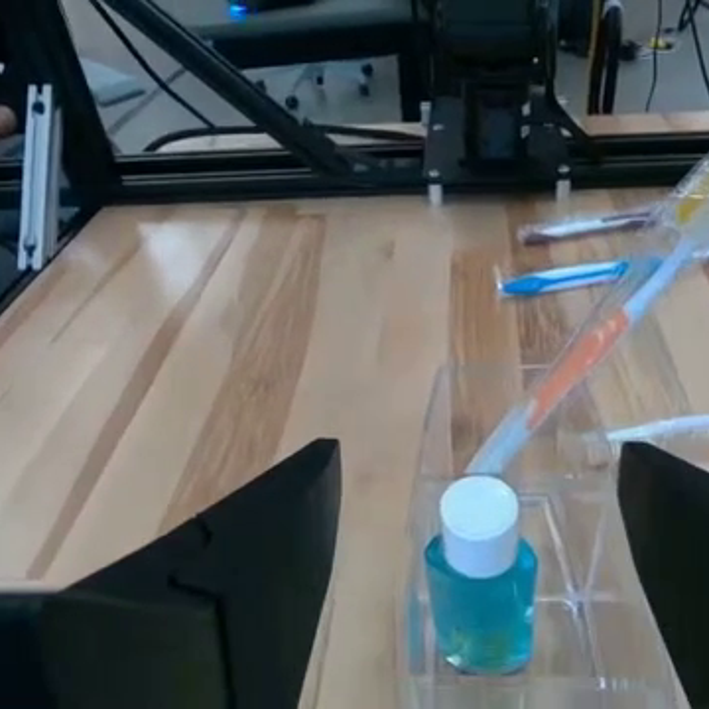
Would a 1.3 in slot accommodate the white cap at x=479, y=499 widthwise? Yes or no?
Yes

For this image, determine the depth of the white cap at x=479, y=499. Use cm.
About 18.1 cm

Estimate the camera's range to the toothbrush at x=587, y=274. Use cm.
About 43.1 cm

